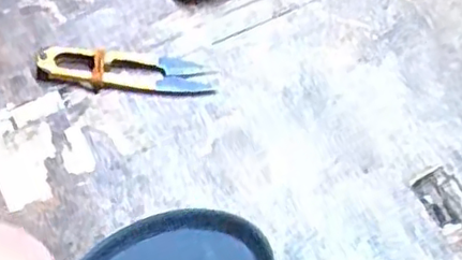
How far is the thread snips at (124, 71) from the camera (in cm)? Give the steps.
Edges: (36, 66), (211, 77)
Actual size ≈ 10.2 cm
Apparent size = √((211 − 36)² + (77 − 66)²) = 175 px
Focal length ≈ 690 px
Depth = focal length × actual size ÷ apparent size = 690 × 10.2 ÷ 175 = 40.2 cm
